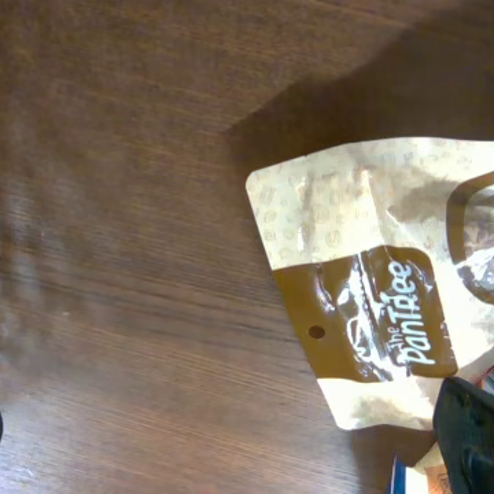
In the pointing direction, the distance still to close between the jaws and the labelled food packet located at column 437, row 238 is 8.7 cm.
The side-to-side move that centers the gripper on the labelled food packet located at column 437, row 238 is 8.5 cm right.
